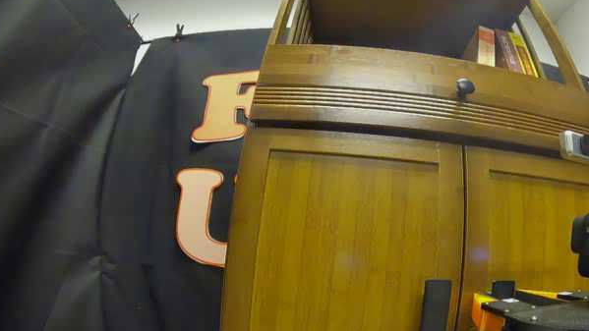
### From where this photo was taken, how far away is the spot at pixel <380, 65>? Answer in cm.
44.2 cm.

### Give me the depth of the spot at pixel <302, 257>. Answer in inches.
14.0 in.

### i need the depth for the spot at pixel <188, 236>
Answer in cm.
92.0 cm.

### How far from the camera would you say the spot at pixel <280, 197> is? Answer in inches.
15.1 in.

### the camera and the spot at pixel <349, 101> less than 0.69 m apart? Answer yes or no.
Yes.

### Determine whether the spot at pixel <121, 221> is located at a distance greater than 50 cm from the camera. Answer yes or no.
Yes.

